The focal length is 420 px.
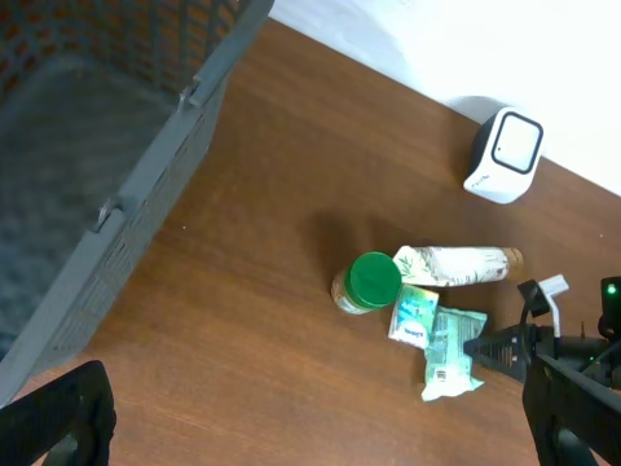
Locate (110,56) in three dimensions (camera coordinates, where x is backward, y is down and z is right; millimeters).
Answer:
(-555, -232, -262)

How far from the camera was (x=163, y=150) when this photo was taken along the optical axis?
289mm

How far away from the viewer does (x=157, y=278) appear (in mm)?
525

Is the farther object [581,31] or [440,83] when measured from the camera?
[440,83]

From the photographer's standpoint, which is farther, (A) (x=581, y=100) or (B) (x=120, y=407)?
(A) (x=581, y=100)

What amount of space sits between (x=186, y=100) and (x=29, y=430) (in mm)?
259

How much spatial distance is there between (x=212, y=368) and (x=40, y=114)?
1.274 feet

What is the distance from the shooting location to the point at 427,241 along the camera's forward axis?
63.1 cm

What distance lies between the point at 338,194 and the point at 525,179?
0.291 meters

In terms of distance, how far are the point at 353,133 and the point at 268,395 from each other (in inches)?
15.77

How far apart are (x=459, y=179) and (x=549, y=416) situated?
0.644 meters

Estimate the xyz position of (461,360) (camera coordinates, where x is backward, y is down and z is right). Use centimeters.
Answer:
(-53.7, 16.5, 19.6)

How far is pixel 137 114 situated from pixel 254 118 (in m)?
0.160

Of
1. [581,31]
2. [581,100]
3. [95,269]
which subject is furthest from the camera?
[581,100]

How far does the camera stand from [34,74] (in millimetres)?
544

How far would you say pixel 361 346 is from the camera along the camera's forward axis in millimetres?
557

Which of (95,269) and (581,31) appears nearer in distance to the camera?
(95,269)

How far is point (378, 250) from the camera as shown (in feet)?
1.992

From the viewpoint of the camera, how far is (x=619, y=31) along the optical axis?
20.73 inches

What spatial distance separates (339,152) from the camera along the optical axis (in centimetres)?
64.2

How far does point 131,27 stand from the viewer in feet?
1.624

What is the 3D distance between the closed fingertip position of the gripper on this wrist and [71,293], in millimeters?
198

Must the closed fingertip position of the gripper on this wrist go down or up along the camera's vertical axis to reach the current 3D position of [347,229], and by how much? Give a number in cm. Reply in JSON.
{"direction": "up", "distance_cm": 3.9}

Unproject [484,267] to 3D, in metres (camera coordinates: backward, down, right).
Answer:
(-0.594, 0.049, 0.249)

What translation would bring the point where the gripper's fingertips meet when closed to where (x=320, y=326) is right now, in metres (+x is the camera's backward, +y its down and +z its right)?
(-0.457, 0.089, 0.011)

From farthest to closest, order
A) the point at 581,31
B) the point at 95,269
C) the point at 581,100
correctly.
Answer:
the point at 581,100, the point at 581,31, the point at 95,269

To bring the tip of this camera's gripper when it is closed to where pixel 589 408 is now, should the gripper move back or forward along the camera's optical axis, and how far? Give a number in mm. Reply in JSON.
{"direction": "back", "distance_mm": 24}
